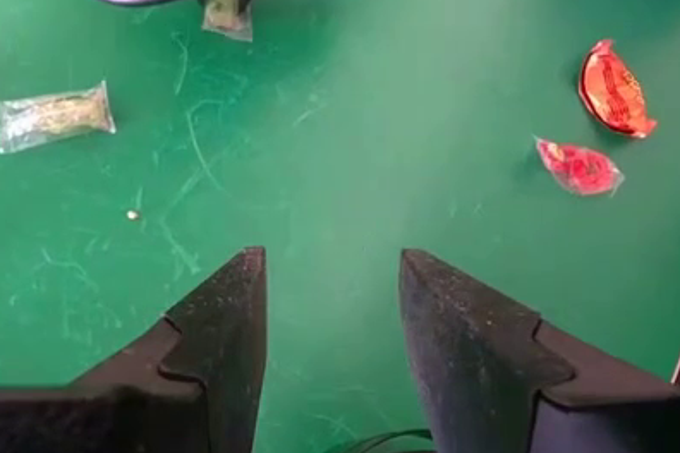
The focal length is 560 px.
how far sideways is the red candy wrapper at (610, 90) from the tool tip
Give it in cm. Right by 22.7 cm.
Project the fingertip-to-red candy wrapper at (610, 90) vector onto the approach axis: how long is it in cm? 30.6 cm.
